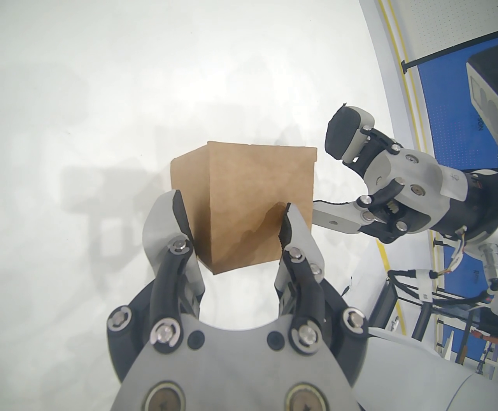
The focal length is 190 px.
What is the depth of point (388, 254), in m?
1.983
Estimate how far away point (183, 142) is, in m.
0.175
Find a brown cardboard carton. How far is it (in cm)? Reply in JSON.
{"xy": [237, 190], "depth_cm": 11.5}
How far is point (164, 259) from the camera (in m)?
0.084
